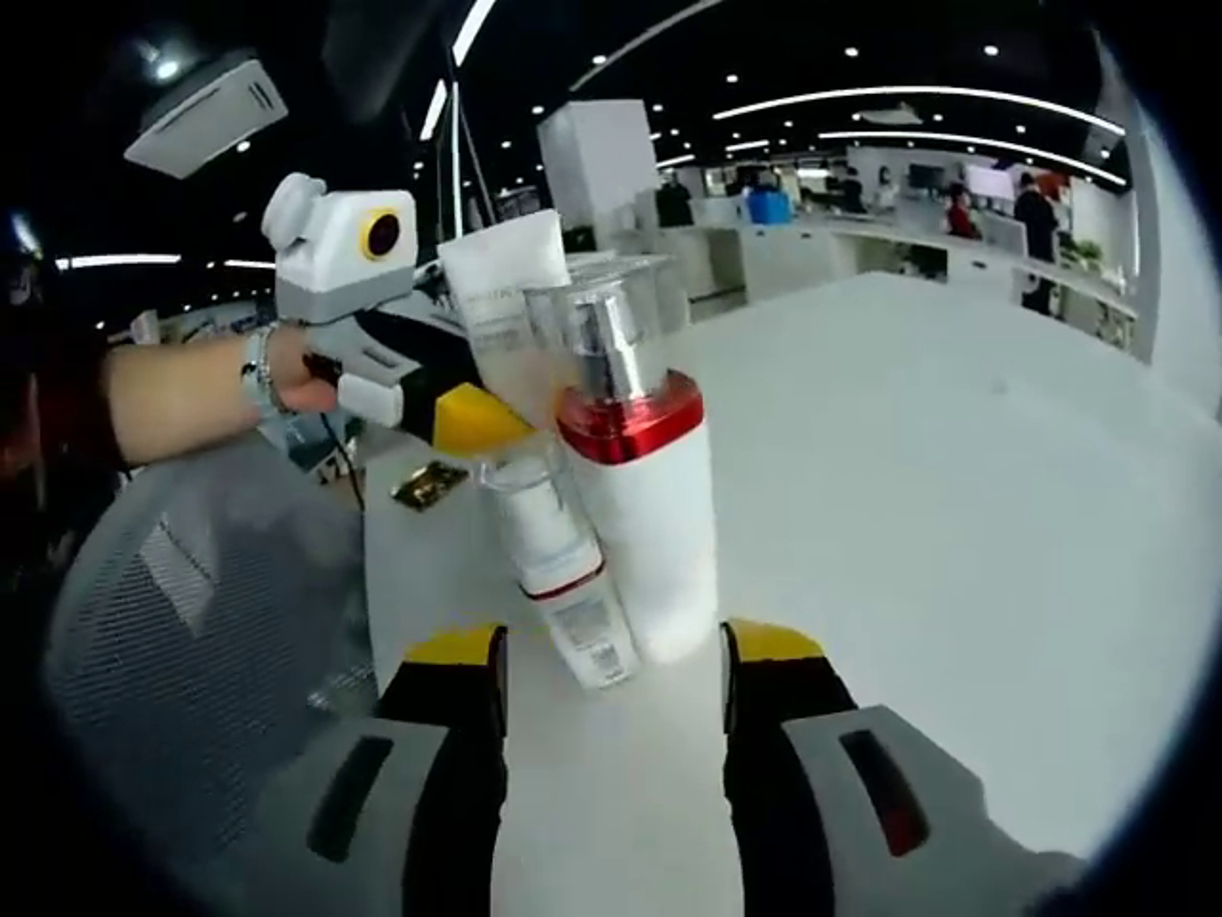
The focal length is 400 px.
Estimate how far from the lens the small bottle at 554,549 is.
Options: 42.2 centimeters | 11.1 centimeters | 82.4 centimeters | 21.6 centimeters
11.1 centimeters
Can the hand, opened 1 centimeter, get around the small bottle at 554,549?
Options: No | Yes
No
